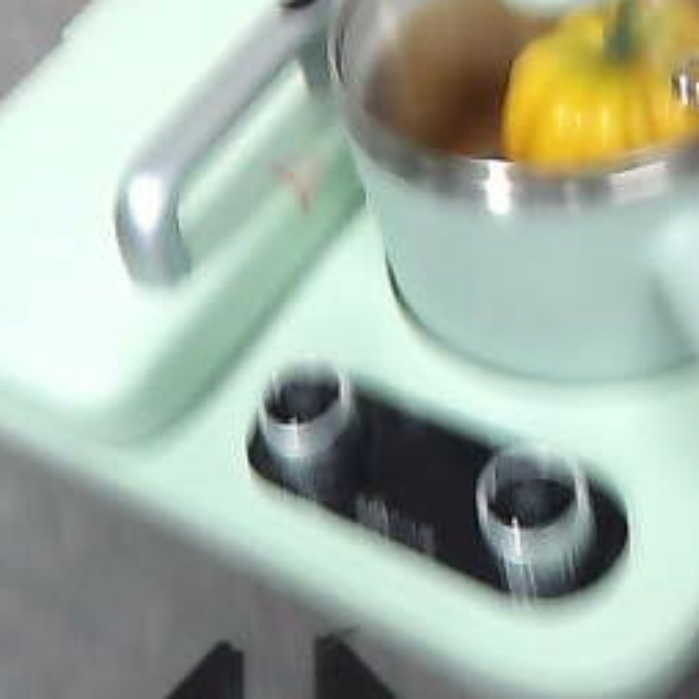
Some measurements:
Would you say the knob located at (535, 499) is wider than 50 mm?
nope
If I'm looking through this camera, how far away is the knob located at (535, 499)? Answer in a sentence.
The distance between the camera and the knob located at (535, 499) comes out to 363 mm.
